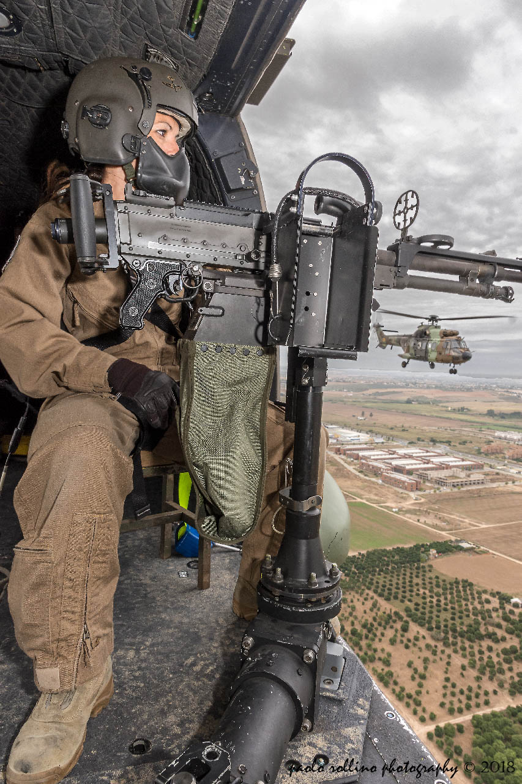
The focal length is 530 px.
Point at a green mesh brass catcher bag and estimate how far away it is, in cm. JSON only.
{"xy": [225, 433], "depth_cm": 99.2}
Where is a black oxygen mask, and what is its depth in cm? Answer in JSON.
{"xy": [162, 171], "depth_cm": 109.6}
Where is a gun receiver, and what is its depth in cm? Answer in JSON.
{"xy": [240, 263], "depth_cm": 103.3}
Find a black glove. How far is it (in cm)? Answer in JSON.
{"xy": [145, 391], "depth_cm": 93.2}
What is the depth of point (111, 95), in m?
1.10
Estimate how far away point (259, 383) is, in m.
1.01
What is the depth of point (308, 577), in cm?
93.4
